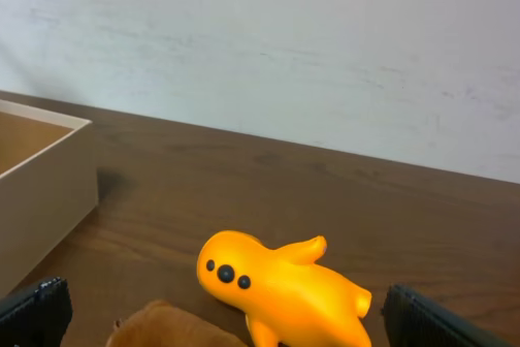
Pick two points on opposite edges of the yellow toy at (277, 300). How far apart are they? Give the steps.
True size ≈ 11.4 cm
Edges: (221, 300), (370, 300)
Size in the image = 370 − 221 = 149 px
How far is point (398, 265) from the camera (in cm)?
37.0
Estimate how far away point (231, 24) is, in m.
0.526
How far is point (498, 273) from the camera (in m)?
0.383
